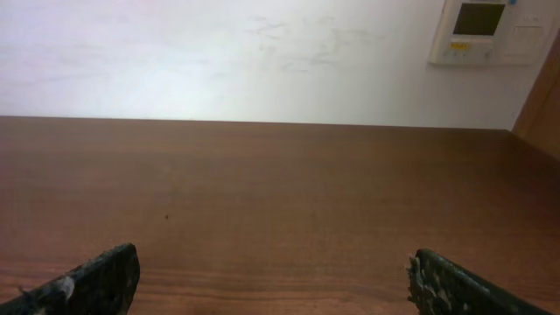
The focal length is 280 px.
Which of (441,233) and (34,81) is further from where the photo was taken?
(34,81)

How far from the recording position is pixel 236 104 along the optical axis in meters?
0.609

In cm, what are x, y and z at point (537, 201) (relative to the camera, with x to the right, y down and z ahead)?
(38.3, 6.6, 41.4)

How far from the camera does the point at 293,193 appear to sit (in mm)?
407

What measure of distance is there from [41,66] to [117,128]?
18.9 centimetres

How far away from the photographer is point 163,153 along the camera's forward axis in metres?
0.493

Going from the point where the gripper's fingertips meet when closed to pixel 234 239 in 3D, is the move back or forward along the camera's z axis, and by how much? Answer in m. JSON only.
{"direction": "forward", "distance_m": 0.232}

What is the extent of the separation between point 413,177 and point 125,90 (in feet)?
1.895

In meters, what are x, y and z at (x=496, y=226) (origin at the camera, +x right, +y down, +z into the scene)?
(0.285, 0.090, 0.365)

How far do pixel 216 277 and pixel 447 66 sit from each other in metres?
0.594

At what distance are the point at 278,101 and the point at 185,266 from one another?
0.404m

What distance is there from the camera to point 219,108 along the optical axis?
612 mm

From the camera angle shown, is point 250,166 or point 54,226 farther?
point 250,166

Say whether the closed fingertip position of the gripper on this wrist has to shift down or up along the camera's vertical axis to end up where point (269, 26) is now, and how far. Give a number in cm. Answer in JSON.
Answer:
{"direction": "up", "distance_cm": 28.1}

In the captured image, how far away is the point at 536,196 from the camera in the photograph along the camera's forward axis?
42.5cm

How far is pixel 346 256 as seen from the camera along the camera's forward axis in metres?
0.312

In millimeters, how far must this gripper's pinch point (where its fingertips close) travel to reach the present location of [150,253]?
260

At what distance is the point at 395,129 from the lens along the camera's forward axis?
0.623 meters

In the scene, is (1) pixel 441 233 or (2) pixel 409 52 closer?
(1) pixel 441 233

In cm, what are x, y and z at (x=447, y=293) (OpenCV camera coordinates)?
(4.5, 3.6, 7.5)

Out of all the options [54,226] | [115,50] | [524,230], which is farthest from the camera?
[115,50]

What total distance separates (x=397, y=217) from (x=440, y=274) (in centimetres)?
31.8

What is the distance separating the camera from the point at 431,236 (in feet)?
1.124

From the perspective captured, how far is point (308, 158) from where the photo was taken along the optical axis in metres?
0.498

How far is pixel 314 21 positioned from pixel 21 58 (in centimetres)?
57.4

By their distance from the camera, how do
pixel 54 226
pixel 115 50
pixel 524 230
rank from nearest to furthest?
pixel 54 226, pixel 524 230, pixel 115 50

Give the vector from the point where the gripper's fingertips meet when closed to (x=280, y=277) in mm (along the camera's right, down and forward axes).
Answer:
(3, 87, 190)
